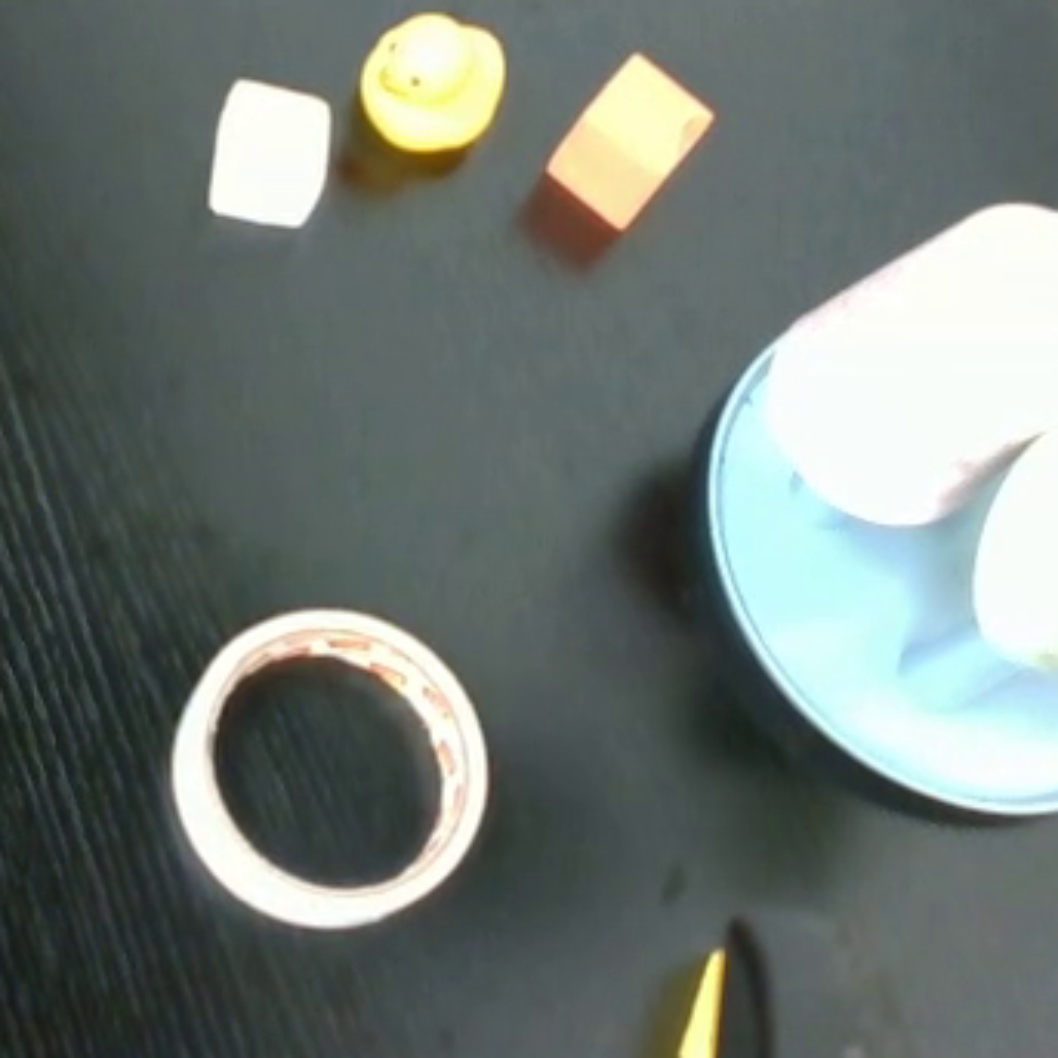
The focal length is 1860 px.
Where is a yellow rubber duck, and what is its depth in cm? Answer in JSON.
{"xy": [430, 81], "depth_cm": 63.2}
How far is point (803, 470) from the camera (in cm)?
59.6
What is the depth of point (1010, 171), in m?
0.737
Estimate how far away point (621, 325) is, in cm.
65.8
